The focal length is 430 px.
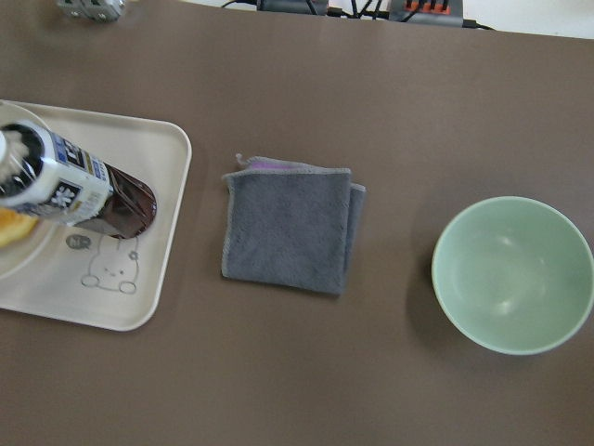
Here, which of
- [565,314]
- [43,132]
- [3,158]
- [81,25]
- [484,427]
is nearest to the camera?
[3,158]

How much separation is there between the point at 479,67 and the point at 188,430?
471 mm

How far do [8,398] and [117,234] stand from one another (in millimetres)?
199

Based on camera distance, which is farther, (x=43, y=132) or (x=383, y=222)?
(x=383, y=222)

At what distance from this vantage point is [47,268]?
44.7 cm

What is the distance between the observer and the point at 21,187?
27.7 cm

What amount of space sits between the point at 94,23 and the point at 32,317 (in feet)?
1.102

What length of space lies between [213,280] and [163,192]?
0.352 ft

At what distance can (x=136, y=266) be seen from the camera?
0.441 meters

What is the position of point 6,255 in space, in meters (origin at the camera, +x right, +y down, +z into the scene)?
(-0.305, 0.036, 0.447)

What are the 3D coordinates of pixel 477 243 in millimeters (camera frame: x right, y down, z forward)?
(173, 21, 413)

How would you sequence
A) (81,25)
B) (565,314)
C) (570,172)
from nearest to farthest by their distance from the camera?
(565,314) < (570,172) < (81,25)

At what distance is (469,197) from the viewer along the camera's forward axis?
0.431 meters

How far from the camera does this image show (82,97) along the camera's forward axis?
482 millimetres

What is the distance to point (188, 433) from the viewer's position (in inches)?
16.15

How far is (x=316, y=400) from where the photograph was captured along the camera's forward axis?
1.336ft

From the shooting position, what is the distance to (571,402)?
390 millimetres

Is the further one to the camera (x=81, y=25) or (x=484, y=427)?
(x=81, y=25)

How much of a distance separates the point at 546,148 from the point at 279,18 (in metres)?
0.316

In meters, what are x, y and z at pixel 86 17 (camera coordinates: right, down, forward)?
(-0.242, -0.234, 0.489)

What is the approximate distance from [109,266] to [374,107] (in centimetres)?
32.3

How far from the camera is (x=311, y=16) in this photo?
47.9 centimetres

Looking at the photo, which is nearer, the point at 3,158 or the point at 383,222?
the point at 3,158
